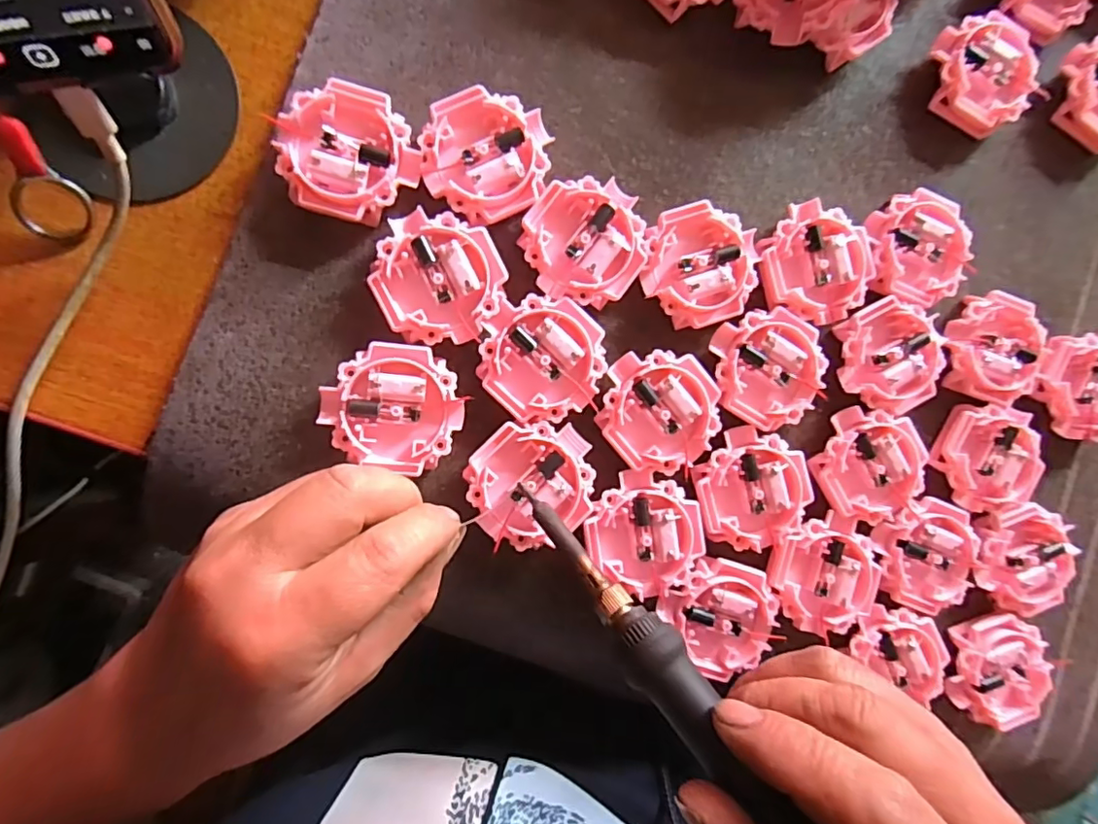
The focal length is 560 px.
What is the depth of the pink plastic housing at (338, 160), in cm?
23.0
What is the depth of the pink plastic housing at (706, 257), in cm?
25.1
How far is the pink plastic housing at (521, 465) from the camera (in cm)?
23.5
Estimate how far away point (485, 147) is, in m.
0.230
